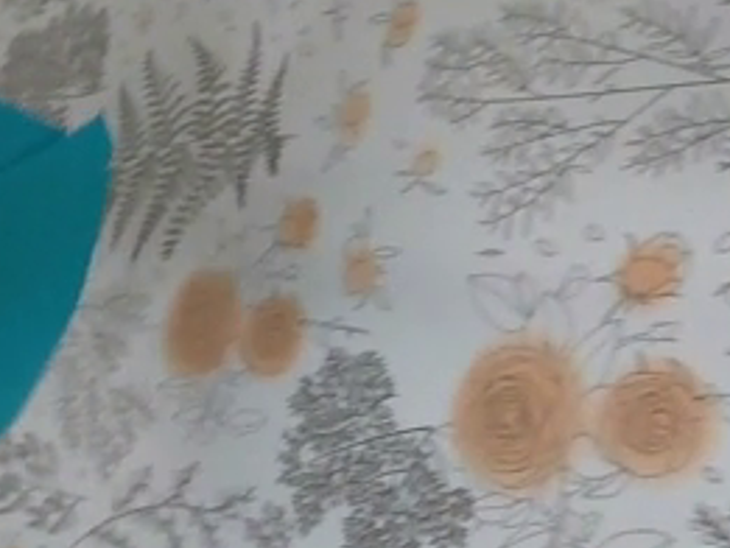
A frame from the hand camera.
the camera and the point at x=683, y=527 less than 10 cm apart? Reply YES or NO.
NO
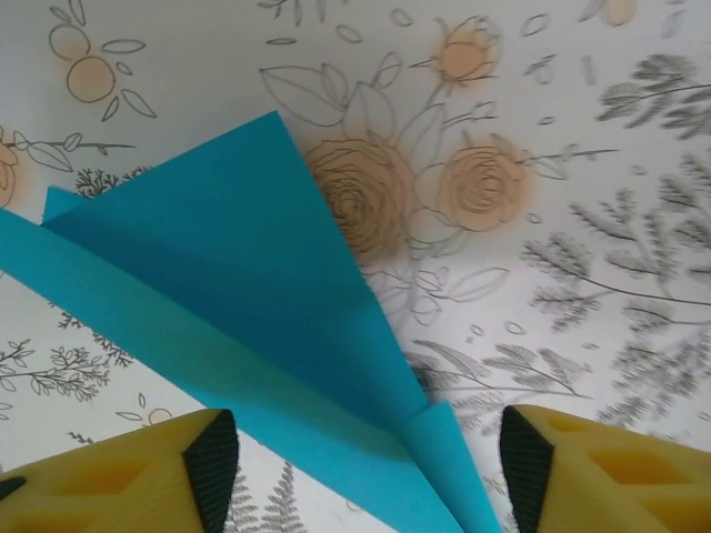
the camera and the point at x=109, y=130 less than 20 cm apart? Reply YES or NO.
YES
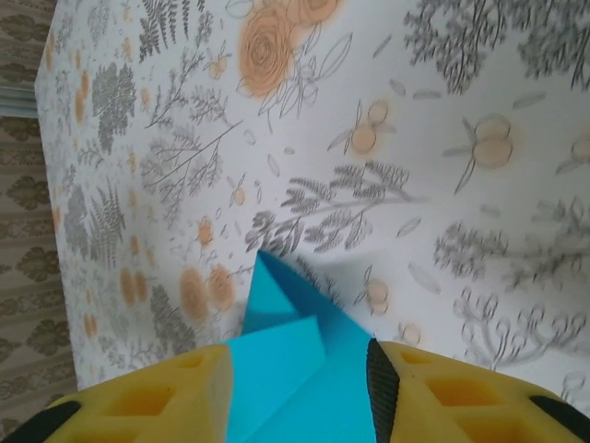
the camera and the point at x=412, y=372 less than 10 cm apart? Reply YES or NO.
YES
